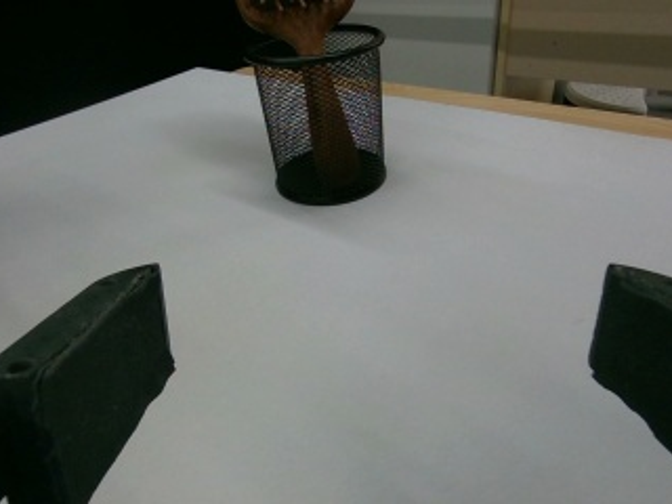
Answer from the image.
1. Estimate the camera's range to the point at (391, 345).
approx. 210 mm
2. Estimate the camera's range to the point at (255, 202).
approx. 330 mm
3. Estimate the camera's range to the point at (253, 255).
approx. 278 mm
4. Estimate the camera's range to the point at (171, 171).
approx. 390 mm
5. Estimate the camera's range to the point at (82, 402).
approx. 64 mm
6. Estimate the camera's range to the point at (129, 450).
approx. 180 mm
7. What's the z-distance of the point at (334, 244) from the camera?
approx. 278 mm
